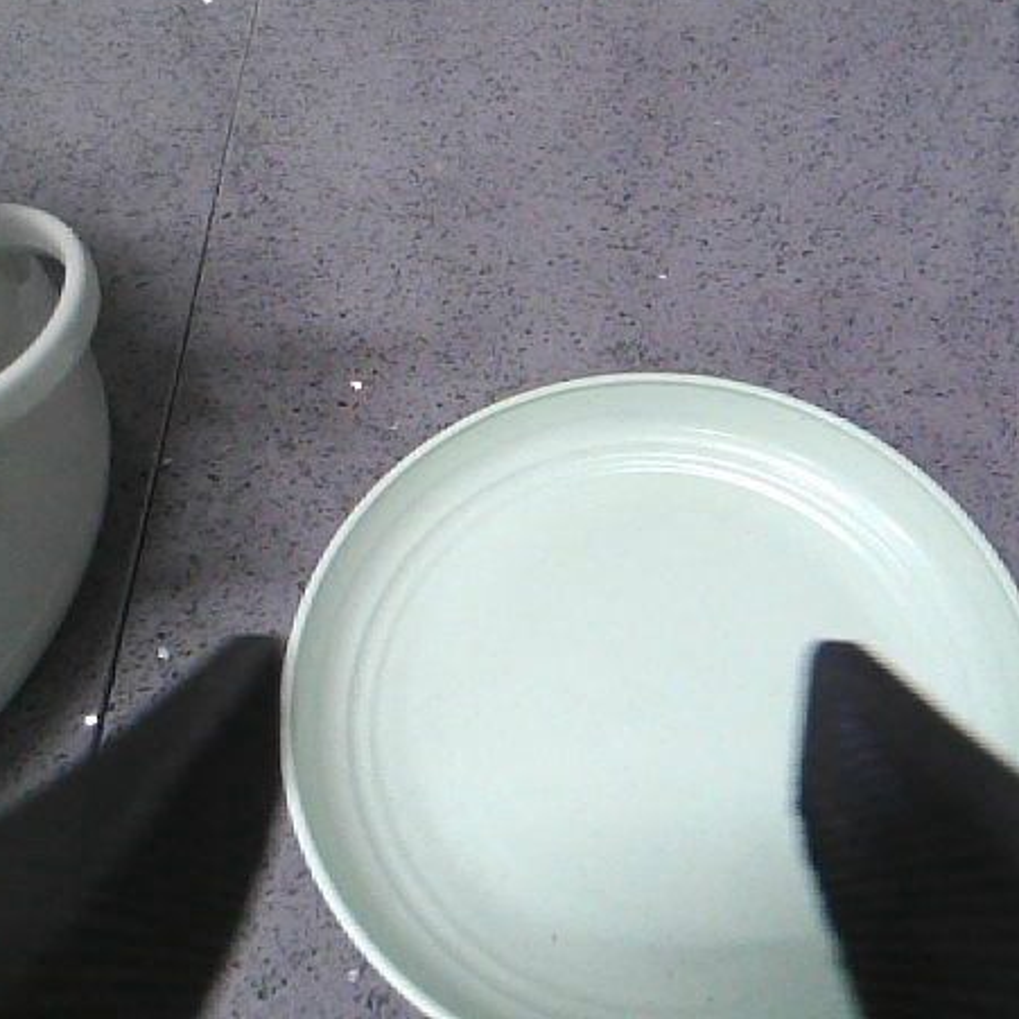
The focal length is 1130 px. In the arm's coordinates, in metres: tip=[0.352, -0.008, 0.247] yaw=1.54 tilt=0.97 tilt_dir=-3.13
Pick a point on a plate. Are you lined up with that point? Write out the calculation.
Plate: at (559, 624)
Going straight down, the gripper lands at: (576, 992)
Gap right in the picture ~ -0.005 m
Gap up in the picture ~ 0.097 m
Picture right, in the arm's axes = (cos(yaw), sin(yaw)) = (cos(1.54), sin(1.54)) = (0.031, 1.000)
Picture up, in the arm's axes = (-sin(yaw), cos(yaw)) = (-1.000, 0.031)
Move = gap right * picture right + gap up * picture up = -0.005 * (0.031, 1.000) + 0.097 * (-1.000, 0.031) = (-0.097, -0.002) m
Goal = tip + move = (0.352, -0.008) + (-0.097, -0.002) = (0.255, -0.010) m
Length of the move = sqrt((-0.097)**2 + (-0.002)**2) = 0.097 m
Lined up (within 0.02 m)? 0.097 >= 0.02, so no
